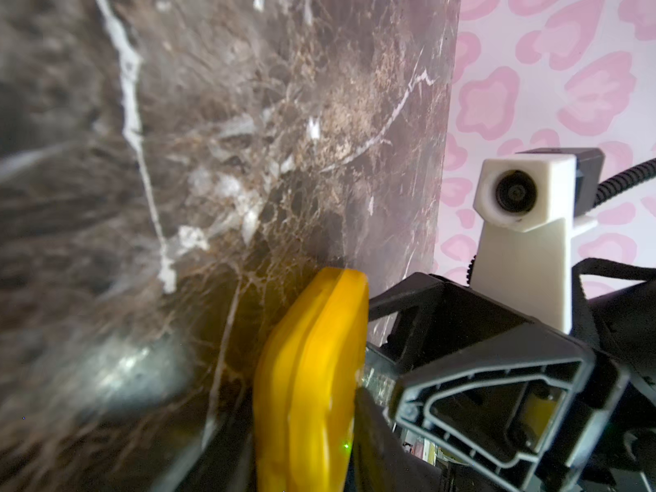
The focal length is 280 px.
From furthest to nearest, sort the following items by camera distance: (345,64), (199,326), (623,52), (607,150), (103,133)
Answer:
1. (607,150)
2. (623,52)
3. (345,64)
4. (199,326)
5. (103,133)

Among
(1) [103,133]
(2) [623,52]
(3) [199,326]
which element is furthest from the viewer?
(2) [623,52]

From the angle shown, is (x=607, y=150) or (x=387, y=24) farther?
(x=607, y=150)

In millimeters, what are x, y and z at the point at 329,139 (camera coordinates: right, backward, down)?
(0, -110, -40)

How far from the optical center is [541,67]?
382mm

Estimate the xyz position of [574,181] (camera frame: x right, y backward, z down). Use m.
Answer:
(0.106, -0.128, -0.026)

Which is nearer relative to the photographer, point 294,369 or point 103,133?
point 103,133

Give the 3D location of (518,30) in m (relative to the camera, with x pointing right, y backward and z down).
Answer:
(0.244, -0.372, -0.261)

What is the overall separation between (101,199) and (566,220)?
0.170 meters

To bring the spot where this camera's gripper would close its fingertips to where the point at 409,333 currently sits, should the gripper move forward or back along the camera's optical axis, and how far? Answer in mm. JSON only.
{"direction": "forward", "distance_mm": 77}

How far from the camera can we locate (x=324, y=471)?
0.073 meters

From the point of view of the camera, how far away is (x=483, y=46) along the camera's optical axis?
1.287 ft

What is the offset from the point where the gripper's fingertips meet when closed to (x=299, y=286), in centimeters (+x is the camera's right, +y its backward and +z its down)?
(-0.5, -1.3, -3.5)

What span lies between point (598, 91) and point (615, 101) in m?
0.022

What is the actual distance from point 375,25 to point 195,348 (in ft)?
0.489

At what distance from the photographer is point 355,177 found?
0.139m

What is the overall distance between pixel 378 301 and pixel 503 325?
63mm

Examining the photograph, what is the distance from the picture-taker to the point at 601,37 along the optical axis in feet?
1.144

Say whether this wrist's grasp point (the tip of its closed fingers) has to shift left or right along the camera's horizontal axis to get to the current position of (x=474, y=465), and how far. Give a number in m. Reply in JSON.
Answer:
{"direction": "right", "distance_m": 0.067}

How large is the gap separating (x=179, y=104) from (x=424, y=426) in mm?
128

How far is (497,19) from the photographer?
374 millimetres

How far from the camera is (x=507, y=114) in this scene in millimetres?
422

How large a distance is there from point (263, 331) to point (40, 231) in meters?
0.064

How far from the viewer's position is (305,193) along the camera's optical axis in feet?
0.330

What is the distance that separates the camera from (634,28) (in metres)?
0.336

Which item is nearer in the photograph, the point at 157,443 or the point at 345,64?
the point at 157,443

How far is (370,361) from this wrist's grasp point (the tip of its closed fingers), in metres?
0.073
